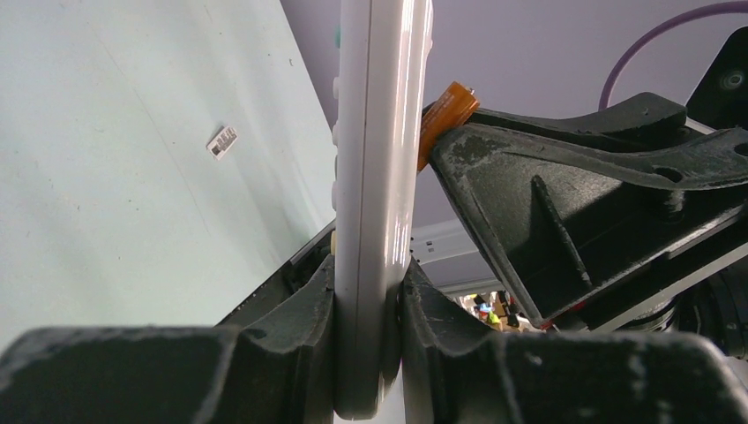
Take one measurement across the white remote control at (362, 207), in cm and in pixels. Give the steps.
Real span ≈ 2.1 cm
Edges: (334, 205), (412, 211)
Span in pixels = √((412 − 334)² + (211 − 205)²) = 78 px
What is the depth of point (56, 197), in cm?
32.9
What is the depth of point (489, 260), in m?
0.133
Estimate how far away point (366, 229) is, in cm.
9.4
